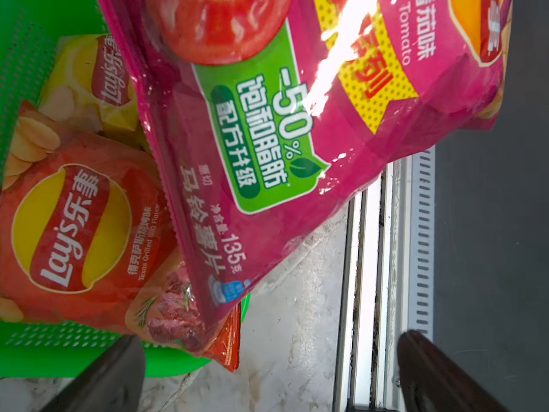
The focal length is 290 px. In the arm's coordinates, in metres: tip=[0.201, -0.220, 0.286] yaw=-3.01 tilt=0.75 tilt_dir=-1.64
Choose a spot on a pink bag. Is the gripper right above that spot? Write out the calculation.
Pink bag: at (311, 34)
Going straight down, the gripper lands at: (229, 283)
Gap right in the picture ≈ 0.009 m
Gap up in the picture ≈ 0.091 m
Picture right, in the arm's axes = (cos(yaw), sin(yaw)) = (cos(-3.01), sin(-3.01)) = (-0.991, -0.131)
Picture up, in the arm's axes = (-sin(yaw), cos(yaw)) = (0.131, -0.991)
Move = gap right × picture right + gap up × picture up = 0.009 × (-0.991, -0.131) + 0.091 × (0.131, -0.991) = (0.003, -0.091) m
Target = tip + move = (0.201, -0.220) + (0.003, -0.091) = (0.204, -0.311) m
Distance to move = √(0.003² + (-0.091)²) = 0.091 m
Lined up (within 0.02 m)? 0.091 ≥ 0.02, so no
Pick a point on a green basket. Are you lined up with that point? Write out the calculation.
Green basket: at (41, 4)
Going straight down, the gripper lands at: (229, 283)
Gap right in the picture ≈ -0.205 m
Gap up in the picture ≈ 0.265 m
Picture right, in the arm's axes = (cos(yaw), sin(yaw)) = (cos(-3.01), sin(-3.01)) = (-0.991, -0.131)
Picture up, in the arm's axes = (-sin(yaw), cos(yaw)) = (0.131, -0.991)
Move = gap right × picture right + gap up × picture up = -0.205 × (-0.991, -0.131) + 0.265 × (0.131, -0.991) = (0.238, -0.236) m
Target = tip + move = (0.201, -0.220) + (0.238, -0.236) = (0.439, -0.456) m
Distance to move = √(0.238² + (-0.236)²) = 0.335 m
Lined up (within 0.02 m)? 0.335 ≥ 0.02, so no
